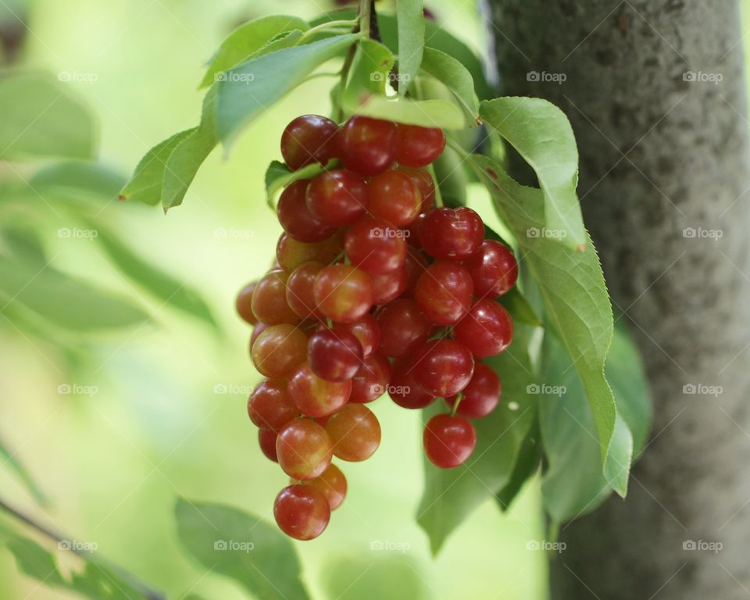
**Find the distance between the blurred leaf seen at column 487, row 451 and the camera. Give it in mm. Answer in JSON.**
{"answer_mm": 210}

**What's the difference between how far the spot at column 10, row 274 is and how far the green leaf seen at column 562, row 293 is from the camera in mm? Answer in JSON.**
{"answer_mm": 65}

**Relative to the camera, is the spot at column 397, row 382 nearer than the spot at column 713, row 151? Answer in JSON.**
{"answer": true}

